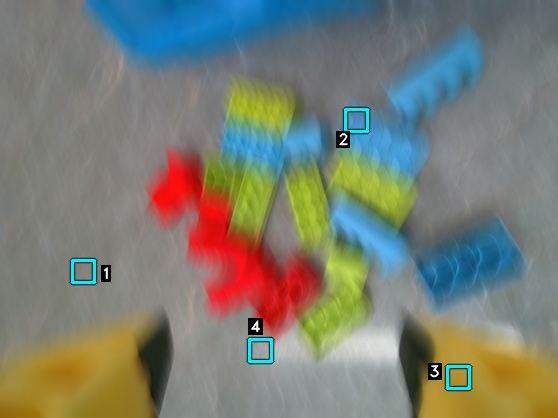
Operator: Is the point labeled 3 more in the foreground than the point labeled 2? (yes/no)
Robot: Yes
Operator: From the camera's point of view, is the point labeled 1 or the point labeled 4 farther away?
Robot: The point labeled 1
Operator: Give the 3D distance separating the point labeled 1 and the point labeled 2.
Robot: 38.3 cm
